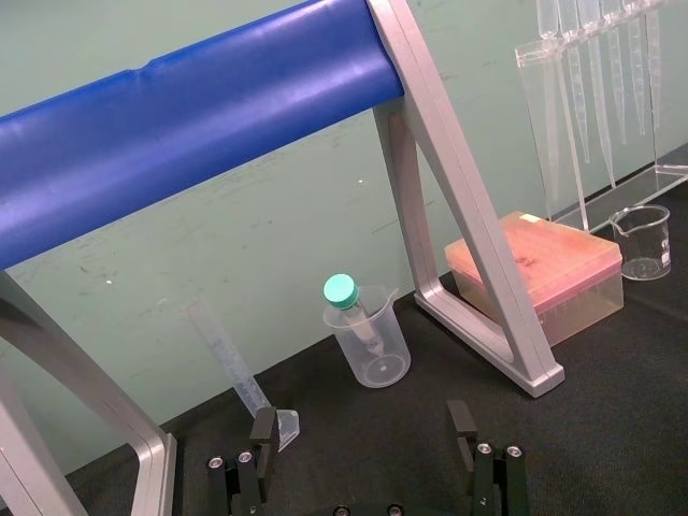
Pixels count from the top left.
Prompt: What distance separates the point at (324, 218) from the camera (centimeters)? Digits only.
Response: 68.6

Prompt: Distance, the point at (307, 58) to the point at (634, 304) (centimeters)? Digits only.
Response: 27.7

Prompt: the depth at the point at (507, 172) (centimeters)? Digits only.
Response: 75.0

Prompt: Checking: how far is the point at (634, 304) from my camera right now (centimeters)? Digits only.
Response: 30.0

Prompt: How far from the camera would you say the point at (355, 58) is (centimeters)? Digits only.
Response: 24.5

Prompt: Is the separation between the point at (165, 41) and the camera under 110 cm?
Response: yes

